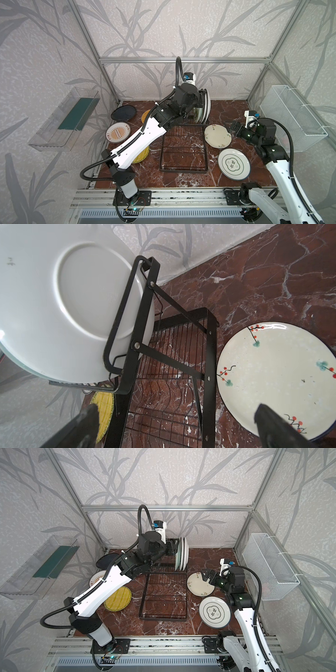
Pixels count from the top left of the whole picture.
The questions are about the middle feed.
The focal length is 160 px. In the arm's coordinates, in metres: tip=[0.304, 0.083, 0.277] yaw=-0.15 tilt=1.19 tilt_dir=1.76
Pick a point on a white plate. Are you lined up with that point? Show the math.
White plate: at (41, 289)
Where the gripper would land if lowered vertically: (276, 428)
Gap right in the image ≈ -0.097 m
Gap up in the image ≈ 0.092 m
Image right, in the arm's axes = (cos(yaw), sin(yaw)) = (cos(-0.15), sin(-0.15)) = (0.989, -0.149)
Image up, in the arm's axes = (-sin(yaw), cos(yaw)) = (0.149, 0.989)
Move = gap right * image right + gap up * image up = -0.097 * (0.989, -0.149) + 0.092 * (0.149, 0.989) = (-0.082, 0.105) m
Target = tip + move = (0.304, 0.083) + (-0.082, 0.105) = (0.222, 0.188) m
Distance to move = sqrt((-0.082)^2 + 0.105^2) = 0.133 m
Lined up (within 0.02 m)? 0.133 >= 0.02, so no
